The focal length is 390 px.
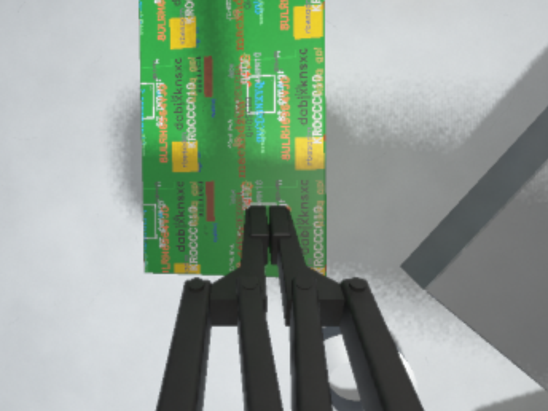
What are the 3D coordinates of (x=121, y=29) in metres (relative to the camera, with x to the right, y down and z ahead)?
(-0.099, -0.114, 0.242)

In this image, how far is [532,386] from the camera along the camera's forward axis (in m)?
0.234

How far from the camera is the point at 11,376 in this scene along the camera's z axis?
0.869 feet

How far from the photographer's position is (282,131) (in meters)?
0.154

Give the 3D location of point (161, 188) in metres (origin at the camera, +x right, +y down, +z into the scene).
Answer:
(-0.047, -0.007, 0.160)

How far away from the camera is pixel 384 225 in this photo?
235 millimetres

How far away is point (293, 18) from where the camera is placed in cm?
15.0

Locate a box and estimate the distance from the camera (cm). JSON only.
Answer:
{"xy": [231, 117], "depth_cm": 15.5}

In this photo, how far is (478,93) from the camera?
8.89 inches

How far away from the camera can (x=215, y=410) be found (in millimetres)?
252

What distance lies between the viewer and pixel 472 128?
0.746ft
